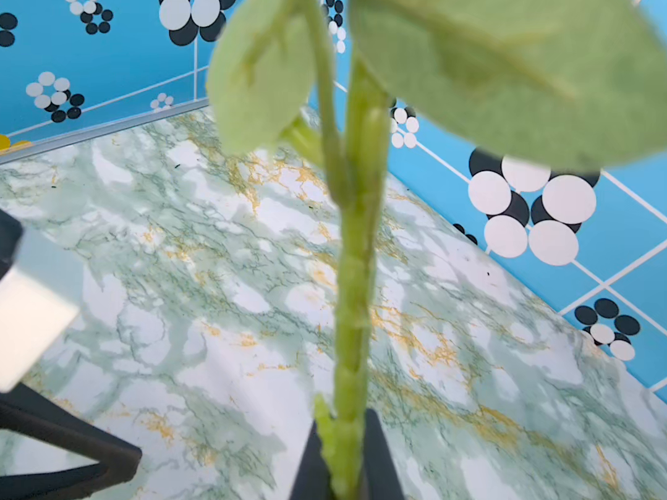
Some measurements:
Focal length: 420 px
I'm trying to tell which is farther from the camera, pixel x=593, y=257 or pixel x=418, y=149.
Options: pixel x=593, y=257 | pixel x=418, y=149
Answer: pixel x=418, y=149
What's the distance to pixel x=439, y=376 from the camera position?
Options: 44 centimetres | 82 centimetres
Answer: 44 centimetres
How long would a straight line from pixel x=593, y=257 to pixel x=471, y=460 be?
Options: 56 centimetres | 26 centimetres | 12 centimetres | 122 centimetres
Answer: 26 centimetres
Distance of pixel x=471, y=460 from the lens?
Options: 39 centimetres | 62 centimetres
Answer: 39 centimetres
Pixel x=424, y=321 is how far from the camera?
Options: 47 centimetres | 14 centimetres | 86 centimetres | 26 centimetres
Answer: 47 centimetres
